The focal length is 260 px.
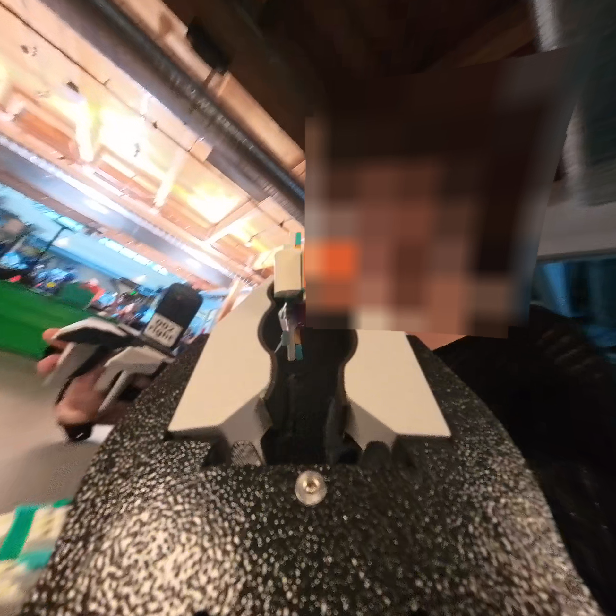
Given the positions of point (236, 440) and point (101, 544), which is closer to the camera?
point (101, 544)

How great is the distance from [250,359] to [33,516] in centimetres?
18.0

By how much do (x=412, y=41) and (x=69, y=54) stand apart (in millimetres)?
3642

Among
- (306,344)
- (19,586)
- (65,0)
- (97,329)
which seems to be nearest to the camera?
(19,586)

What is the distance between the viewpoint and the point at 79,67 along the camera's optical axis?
2.867 m

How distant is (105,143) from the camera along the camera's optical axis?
14.992 feet

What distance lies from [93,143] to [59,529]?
239.81 inches

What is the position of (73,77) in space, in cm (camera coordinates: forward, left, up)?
(300.8, 272.8, 268.7)

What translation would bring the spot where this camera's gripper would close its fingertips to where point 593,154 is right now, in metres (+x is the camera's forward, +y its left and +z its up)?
(1.457, -1.775, 0.939)

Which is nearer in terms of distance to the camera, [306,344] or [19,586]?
[19,586]

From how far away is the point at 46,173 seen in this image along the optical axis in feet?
15.282

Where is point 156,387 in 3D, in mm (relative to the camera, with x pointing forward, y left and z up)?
(74, 43, -23)

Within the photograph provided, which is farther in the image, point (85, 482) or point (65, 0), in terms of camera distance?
point (65, 0)

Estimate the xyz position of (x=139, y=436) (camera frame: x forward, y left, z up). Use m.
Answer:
(0.062, 0.040, -0.031)

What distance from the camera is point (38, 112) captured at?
14.424ft

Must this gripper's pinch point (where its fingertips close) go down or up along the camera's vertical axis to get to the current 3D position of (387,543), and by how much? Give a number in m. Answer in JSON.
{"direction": "down", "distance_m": 0.054}

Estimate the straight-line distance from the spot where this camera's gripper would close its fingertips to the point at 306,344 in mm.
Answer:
276

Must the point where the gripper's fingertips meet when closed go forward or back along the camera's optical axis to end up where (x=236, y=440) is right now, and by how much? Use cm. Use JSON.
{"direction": "back", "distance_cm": 8.7}

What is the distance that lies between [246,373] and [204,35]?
2663 millimetres

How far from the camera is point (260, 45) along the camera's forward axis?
1991 millimetres

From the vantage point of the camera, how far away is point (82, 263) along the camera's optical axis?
16.087 ft

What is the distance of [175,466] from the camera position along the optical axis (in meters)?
0.056

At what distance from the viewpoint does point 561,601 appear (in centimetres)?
4.0

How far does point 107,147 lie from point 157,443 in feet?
21.499

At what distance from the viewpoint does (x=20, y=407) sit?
0.285 m

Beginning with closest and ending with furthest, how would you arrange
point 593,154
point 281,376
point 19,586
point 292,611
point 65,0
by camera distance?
point 292,611 < point 19,586 < point 281,376 < point 593,154 < point 65,0

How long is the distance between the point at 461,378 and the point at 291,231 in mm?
4973
